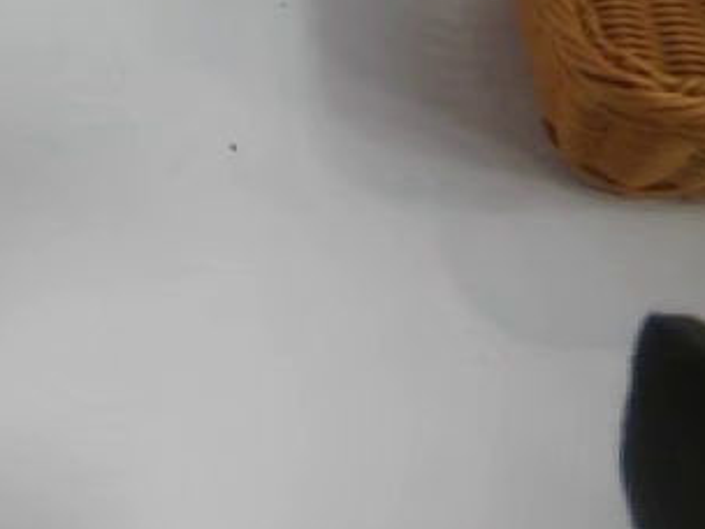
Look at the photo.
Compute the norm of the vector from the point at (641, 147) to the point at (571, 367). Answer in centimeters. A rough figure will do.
8

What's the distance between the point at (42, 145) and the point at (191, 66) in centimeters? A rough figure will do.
7

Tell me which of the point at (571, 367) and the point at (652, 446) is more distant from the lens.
point at (571, 367)

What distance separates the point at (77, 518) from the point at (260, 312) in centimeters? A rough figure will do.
9

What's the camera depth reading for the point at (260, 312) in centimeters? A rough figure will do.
42

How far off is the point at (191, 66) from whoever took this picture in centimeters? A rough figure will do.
47

